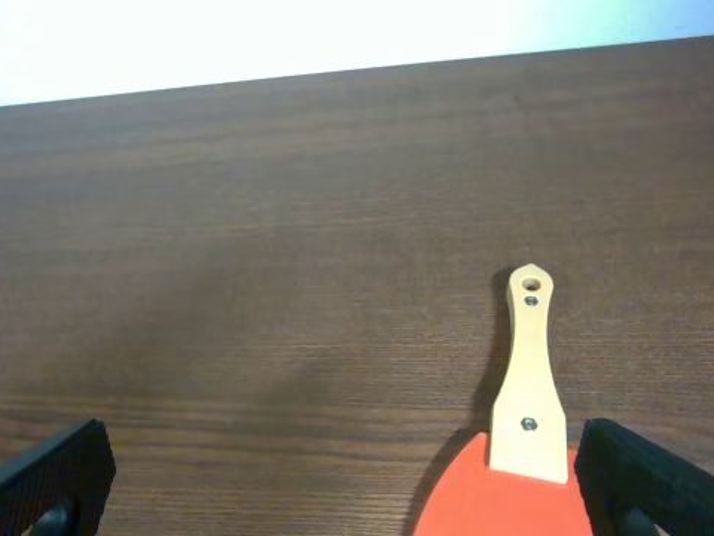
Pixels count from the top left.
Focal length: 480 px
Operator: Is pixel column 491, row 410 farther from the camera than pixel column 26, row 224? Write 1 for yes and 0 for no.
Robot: 0
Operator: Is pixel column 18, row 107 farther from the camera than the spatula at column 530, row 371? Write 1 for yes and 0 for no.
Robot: 1
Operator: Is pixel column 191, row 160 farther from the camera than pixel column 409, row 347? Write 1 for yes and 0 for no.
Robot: 1
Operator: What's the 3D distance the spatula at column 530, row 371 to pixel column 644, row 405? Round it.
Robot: Best guess: 6 cm.
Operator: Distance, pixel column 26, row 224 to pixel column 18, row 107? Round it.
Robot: My estimate is 25 cm.
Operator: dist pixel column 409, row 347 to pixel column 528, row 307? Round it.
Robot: About 7 cm.
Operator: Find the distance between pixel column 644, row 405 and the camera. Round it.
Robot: Close to 25 cm.
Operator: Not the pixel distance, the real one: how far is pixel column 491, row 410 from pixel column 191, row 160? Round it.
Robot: Looks like 35 cm.
